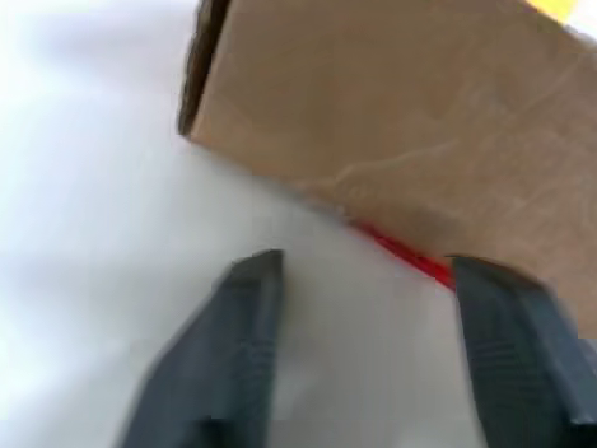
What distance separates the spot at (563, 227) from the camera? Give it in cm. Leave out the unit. 9.2
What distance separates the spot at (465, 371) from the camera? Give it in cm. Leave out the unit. 10.2
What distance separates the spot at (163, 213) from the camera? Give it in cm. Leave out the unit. 10.1
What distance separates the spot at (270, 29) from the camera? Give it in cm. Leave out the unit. 7.6
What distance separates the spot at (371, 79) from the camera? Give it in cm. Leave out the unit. 7.7
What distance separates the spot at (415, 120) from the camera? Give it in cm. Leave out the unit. 8.2
